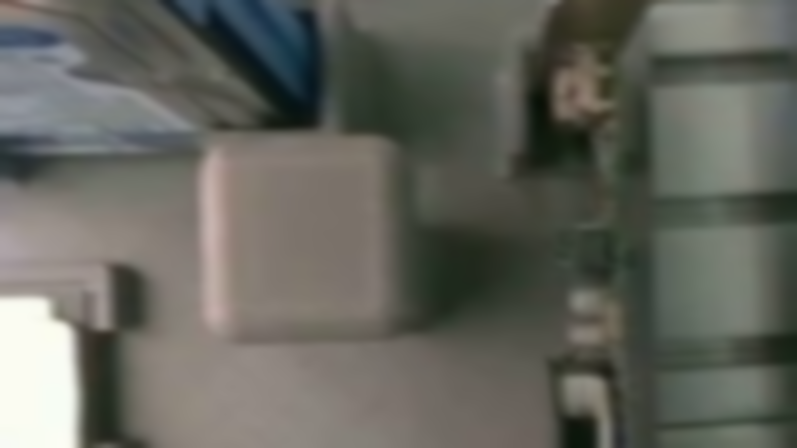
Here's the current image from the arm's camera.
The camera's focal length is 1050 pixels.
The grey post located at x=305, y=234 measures 3.0 cm across.
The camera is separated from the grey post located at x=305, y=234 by 14.5 cm.
